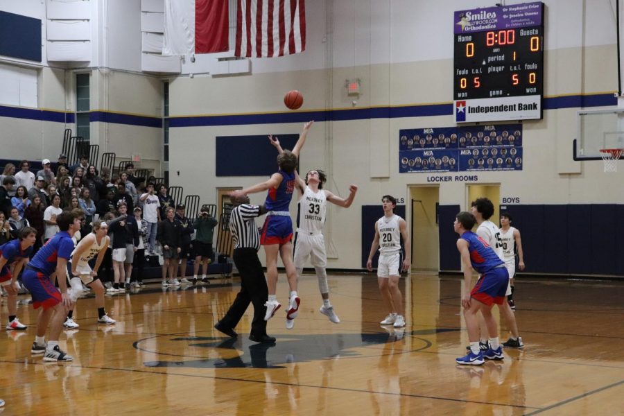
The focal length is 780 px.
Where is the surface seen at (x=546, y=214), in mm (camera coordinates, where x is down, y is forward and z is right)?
(191, 22672, 6819)

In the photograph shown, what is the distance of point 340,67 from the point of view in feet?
84.1

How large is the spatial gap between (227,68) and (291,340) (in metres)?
18.6

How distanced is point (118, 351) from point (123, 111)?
1844cm

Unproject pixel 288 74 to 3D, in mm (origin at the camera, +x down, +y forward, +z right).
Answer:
(-4514, 26391, -809)

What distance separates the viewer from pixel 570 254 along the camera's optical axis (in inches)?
884

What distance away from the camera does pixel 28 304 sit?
590 inches

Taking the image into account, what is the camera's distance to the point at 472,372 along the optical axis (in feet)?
26.2

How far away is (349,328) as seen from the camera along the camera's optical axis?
37.5 ft

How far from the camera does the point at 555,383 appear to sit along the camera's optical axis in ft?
24.2

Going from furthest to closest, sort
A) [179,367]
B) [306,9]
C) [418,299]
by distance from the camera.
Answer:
1. [306,9]
2. [418,299]
3. [179,367]

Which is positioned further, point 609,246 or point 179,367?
point 609,246

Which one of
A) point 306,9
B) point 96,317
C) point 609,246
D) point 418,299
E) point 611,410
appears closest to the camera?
point 611,410

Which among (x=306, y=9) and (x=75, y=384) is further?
(x=306, y=9)

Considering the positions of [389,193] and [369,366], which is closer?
[369,366]

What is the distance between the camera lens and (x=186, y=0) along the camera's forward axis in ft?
80.1

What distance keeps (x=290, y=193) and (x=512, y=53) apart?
14564 mm

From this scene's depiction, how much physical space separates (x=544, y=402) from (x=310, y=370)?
8.15 feet

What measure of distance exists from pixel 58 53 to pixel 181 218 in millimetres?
8961

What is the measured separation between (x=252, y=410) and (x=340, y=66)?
2038cm

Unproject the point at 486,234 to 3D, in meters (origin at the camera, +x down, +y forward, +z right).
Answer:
(0.33, 9.78, 2.19)

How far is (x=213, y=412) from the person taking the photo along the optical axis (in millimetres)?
6172

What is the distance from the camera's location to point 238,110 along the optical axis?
27.2 metres
